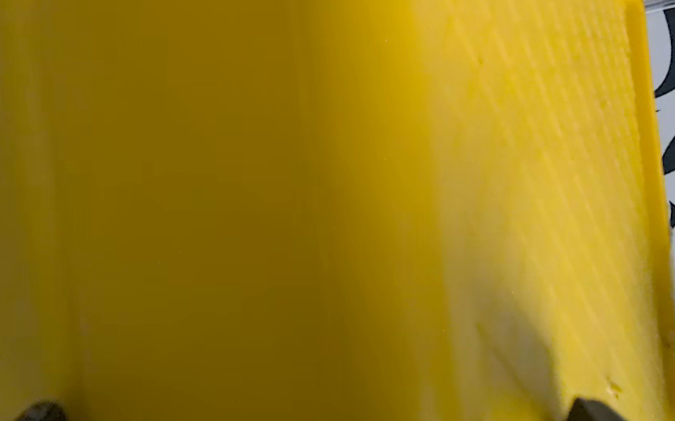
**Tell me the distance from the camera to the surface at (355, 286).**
I'd estimate 64 mm.

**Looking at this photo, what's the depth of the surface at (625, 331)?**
I'd say 146 mm.

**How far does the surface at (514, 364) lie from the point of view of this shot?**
About 82 mm.

